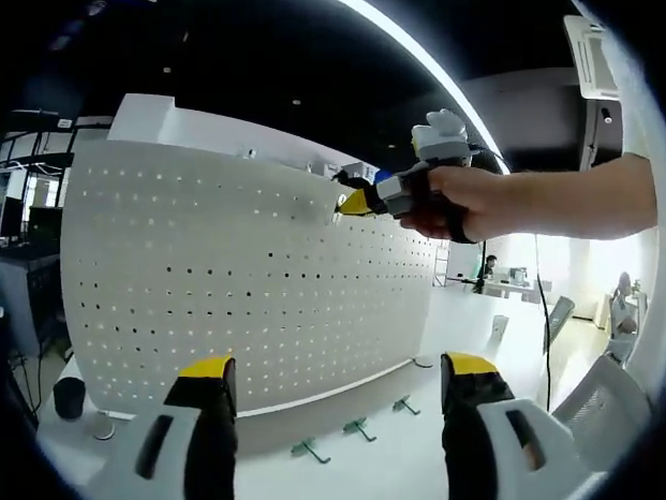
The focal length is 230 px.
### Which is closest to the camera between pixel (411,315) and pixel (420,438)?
Pixel (420,438)

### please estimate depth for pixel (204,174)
About 22.3 cm

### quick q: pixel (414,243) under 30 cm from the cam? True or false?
False

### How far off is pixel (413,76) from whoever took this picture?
About 182.7 cm

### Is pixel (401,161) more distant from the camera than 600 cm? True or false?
False

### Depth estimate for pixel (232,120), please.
About 235.9 cm

